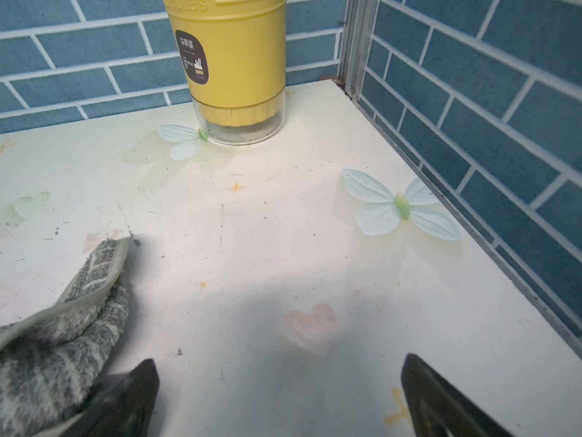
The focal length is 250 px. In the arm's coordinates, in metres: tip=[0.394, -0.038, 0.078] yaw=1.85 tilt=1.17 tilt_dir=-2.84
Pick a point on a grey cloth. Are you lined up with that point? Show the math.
Grey cloth: at (26, 370)
Where the gripper would land if it went straight down: (275, 392)
Error right in the picture ≈ -0.121 m
Error up in the picture ≈ 0.001 m
Picture right, in the arm's axes = (cos(yaw), sin(yaw)) = (cos(1.85), sin(1.85)) = (-0.276, 0.961)
Picture up, in the arm's axes = (-sin(yaw), cos(yaw)) = (-0.961, -0.276)
Move = error right × picture right + error up × picture up = -0.121 × (-0.276, 0.961) + 0.001 × (-0.961, -0.276) = (0.032, -0.117) m
New position = tip + move = (0.394, -0.038) + (0.032, -0.117) = (0.426, -0.155) m
Distance to move = √(0.032² + (-0.117)²) = 0.121 m
Lined up (within 0.02 m)? 0.121 ≥ 0.02, so no
